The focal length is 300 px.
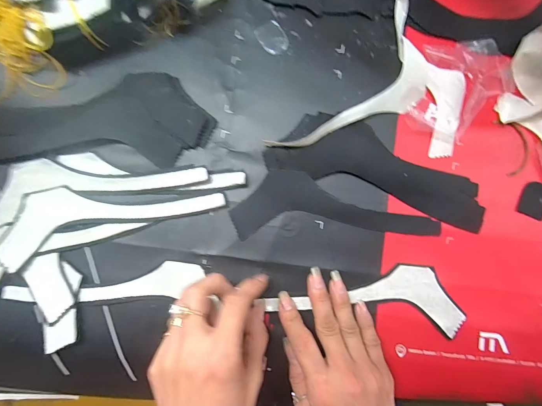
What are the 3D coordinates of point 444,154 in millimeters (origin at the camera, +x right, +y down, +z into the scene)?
(164, -46, 278)

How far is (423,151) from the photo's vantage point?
279 millimetres

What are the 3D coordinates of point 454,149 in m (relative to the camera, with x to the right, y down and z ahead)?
(0.174, -0.050, 0.278)

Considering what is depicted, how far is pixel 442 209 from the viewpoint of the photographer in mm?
274

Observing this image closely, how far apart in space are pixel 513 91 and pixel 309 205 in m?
0.223

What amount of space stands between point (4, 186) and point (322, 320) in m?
0.292

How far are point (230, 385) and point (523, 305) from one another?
0.274 meters

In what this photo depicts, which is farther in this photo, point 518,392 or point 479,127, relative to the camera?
point 518,392

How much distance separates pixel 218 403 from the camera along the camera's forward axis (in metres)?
0.197

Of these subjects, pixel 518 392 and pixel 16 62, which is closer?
pixel 16 62

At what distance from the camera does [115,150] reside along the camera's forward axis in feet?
0.906

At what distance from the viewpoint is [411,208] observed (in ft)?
0.897

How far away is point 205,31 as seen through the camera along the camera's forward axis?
28.6cm

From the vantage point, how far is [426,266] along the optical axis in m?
0.268

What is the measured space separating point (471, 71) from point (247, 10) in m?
0.220

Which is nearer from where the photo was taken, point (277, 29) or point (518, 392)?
point (277, 29)

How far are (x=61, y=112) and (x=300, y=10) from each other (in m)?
0.232

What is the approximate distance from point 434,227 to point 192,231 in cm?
22.0

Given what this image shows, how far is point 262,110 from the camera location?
0.925 ft

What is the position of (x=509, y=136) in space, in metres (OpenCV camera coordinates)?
(0.228, -0.063, 0.277)

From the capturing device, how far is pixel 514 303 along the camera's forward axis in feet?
0.889
